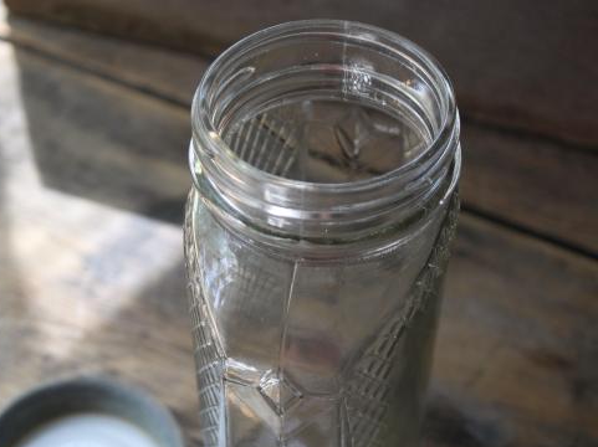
From this photo, how wide is the jar rim @ 325,193? A rough figure will do.
Answer:
7 cm.
How far away does the jar rim @ 325,193 sit from the point where this was shot? A rough figure will do.
Answer:
40 cm.
